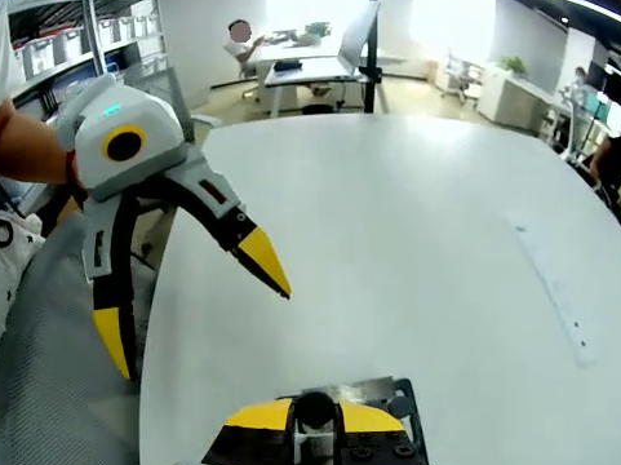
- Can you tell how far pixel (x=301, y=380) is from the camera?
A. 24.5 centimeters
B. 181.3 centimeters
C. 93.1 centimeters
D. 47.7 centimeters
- A
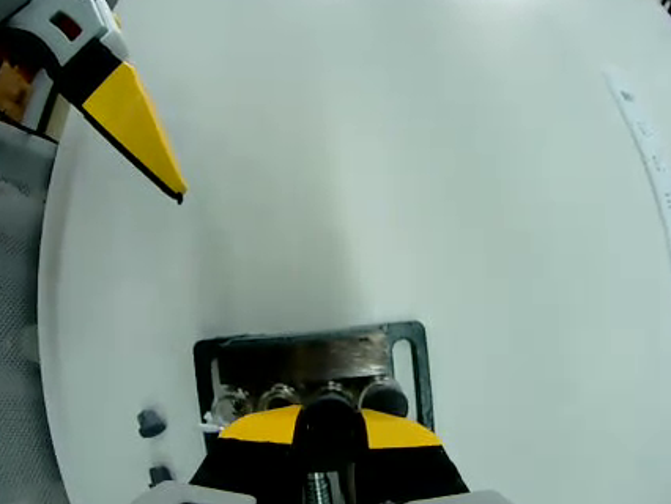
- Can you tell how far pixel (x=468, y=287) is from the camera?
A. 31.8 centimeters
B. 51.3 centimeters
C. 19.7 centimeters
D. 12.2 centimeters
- C
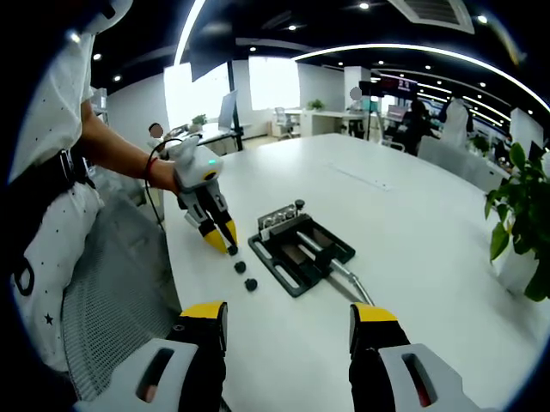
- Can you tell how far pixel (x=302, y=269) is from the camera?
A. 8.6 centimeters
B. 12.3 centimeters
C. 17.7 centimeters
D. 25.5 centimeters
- D
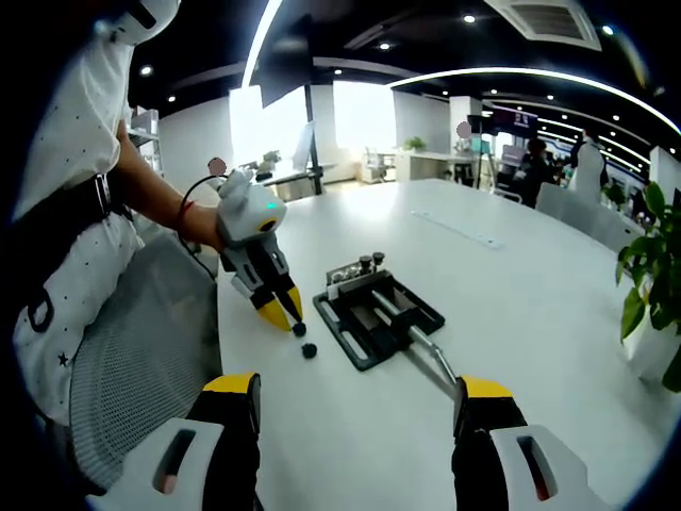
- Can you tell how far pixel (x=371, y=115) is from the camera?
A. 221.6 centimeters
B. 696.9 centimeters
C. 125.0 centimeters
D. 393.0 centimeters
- D
